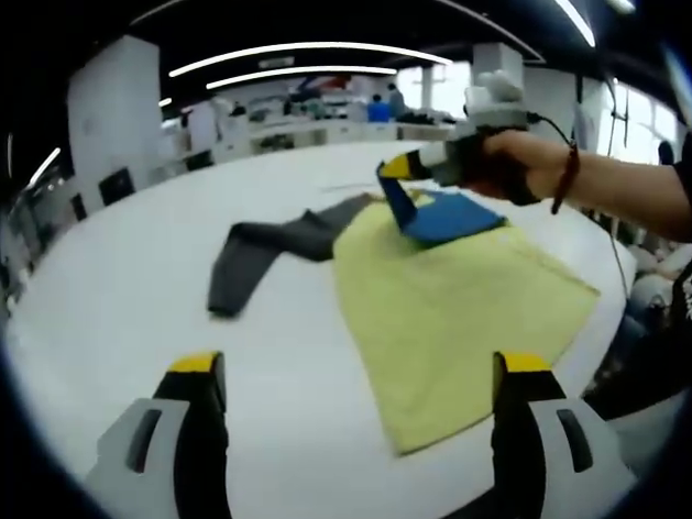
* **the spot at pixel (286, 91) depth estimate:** 4870 millimeters
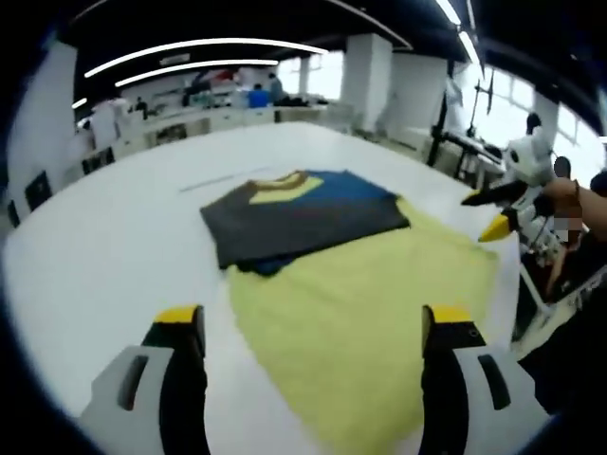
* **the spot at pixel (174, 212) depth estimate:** 293 millimeters
